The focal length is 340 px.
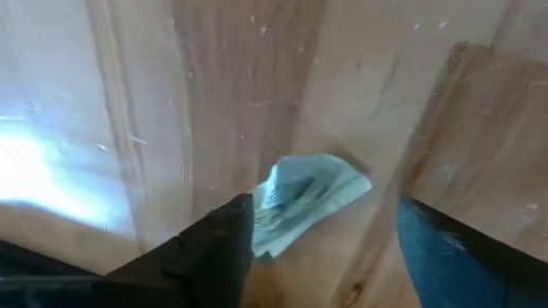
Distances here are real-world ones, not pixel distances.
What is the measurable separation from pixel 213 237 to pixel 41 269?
184mm

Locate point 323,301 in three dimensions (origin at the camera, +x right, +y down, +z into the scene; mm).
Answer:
(23, 68, 155)

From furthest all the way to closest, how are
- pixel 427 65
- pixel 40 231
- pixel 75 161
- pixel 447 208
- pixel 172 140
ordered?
pixel 40 231 → pixel 75 161 → pixel 172 140 → pixel 447 208 → pixel 427 65

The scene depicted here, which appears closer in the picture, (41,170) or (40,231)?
(41,170)

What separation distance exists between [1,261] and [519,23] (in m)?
0.27

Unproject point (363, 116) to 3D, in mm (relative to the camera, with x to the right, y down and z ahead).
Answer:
(25, -11, 93)

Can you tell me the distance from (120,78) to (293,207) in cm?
7.1

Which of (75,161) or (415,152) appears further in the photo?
(75,161)

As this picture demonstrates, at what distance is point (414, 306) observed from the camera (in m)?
0.14

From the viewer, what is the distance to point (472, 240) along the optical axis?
7.2cm

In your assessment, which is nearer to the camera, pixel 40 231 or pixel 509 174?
pixel 509 174

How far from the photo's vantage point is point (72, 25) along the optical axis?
107 mm

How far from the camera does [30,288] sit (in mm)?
37

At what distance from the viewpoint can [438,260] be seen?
78mm

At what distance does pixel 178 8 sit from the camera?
0.09m

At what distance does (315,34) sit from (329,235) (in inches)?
2.90

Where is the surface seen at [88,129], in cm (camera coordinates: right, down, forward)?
(-7.0, -0.9, 13.3)

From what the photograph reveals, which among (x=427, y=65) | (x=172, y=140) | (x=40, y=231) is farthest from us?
(x=40, y=231)

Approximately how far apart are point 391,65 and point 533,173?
5.0 cm

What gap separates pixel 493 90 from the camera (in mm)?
78

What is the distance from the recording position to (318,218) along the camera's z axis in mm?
119

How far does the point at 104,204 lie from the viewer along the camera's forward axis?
16.0 cm
